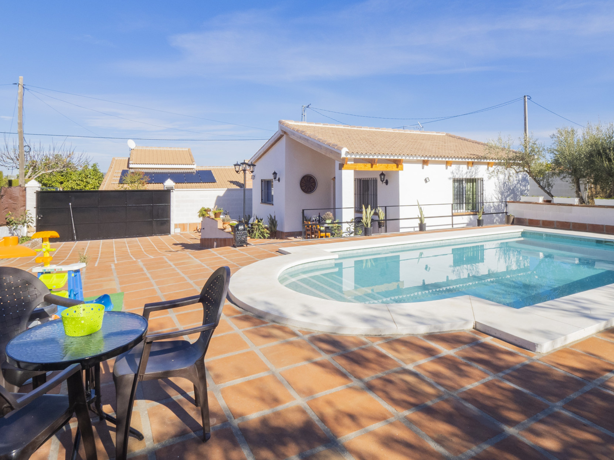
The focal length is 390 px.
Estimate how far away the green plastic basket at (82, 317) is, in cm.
243.8
